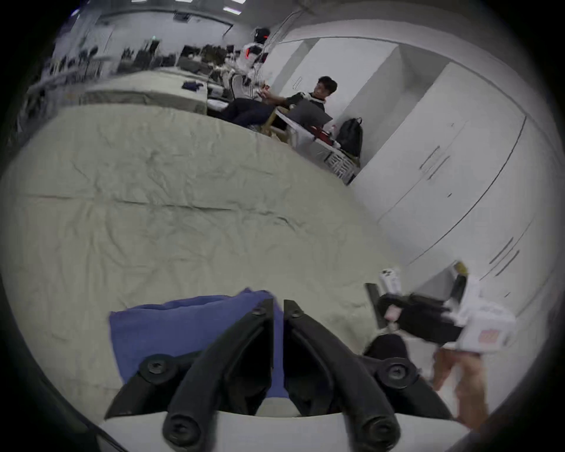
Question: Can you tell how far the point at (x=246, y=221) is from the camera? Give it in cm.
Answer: Approximately 40.3 cm

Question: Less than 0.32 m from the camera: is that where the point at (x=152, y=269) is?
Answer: Yes

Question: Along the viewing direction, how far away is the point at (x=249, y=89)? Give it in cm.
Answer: Approximately 172.6 cm

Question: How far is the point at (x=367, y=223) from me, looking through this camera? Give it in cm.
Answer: Approximately 90.6 cm

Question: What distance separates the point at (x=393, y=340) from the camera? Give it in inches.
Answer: Approximately 11.8 in

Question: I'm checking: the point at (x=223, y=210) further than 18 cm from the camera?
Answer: Yes

